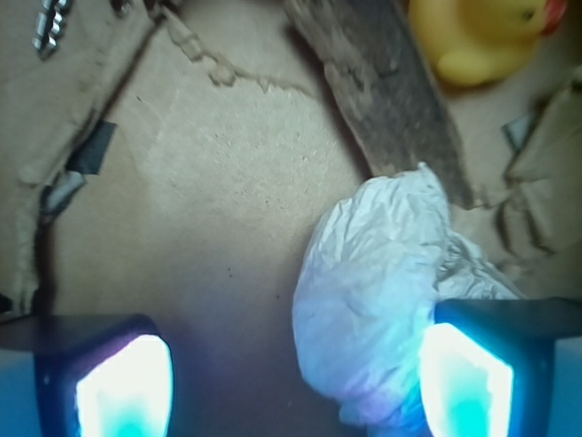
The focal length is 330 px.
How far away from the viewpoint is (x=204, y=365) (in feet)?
0.255

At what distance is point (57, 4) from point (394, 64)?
88 mm

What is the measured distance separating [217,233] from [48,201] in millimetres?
42

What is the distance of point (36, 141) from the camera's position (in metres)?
0.074

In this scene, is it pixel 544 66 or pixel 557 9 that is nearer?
pixel 557 9

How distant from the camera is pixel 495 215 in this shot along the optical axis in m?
0.084

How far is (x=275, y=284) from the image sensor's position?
8.0 centimetres

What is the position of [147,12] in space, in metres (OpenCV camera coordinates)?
(-0.036, -0.052, 0.077)

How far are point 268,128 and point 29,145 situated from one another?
0.060 m

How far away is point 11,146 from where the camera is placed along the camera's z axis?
0.243 feet

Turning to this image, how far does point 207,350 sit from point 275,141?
0.054 metres

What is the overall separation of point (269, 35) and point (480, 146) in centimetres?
6.2

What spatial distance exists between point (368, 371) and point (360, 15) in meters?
0.075

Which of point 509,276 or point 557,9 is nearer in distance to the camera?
point 557,9

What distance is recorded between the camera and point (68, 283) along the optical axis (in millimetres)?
76

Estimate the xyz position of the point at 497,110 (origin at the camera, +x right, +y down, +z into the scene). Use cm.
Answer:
(5.6, -2.9, 8.5)

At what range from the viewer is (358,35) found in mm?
72

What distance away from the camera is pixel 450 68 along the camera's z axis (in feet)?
0.249

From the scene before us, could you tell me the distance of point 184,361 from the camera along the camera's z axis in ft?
0.254

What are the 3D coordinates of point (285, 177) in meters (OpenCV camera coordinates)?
(-0.001, -0.010, 0.081)
